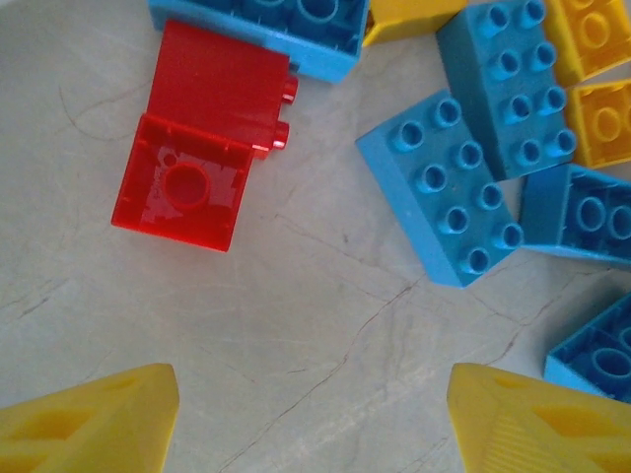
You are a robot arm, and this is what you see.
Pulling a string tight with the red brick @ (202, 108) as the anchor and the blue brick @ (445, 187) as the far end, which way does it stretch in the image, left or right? right
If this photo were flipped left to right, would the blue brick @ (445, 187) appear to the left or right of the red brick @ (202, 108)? left
